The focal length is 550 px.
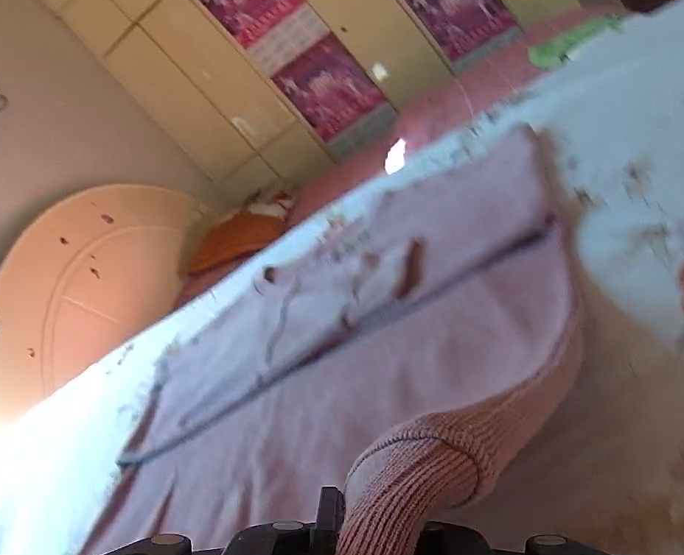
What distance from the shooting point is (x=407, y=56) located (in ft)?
8.47

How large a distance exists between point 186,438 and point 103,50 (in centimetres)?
274.9

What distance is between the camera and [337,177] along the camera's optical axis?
228.4 centimetres

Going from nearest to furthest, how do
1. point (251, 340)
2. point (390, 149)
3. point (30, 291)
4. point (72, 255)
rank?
point (251, 340) < point (30, 291) < point (72, 255) < point (390, 149)

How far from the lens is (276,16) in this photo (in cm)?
252.2

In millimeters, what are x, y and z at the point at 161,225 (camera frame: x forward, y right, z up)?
(2308, -777, 242)

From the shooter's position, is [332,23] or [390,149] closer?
[390,149]

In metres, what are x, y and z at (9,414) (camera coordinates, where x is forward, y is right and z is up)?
(1.280, -0.917, -0.337)

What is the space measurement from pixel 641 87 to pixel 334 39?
2374 mm

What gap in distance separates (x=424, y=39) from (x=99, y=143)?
160.8 cm

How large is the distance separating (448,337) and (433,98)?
1882 mm

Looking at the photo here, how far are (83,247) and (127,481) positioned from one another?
152.8 centimetres

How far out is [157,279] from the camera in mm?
2102

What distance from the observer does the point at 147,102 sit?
2749 mm

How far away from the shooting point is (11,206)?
1733 mm

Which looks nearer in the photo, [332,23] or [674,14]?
[674,14]

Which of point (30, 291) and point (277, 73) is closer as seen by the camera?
point (30, 291)

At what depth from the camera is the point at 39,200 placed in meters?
1.86

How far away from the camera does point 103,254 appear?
1.93 metres

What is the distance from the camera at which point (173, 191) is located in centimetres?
252.2

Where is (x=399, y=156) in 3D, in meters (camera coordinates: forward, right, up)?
(1.781, 0.184, 0.402)

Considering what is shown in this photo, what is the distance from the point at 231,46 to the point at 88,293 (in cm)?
151.7

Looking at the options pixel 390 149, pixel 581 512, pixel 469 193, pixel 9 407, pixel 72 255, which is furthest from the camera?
pixel 390 149
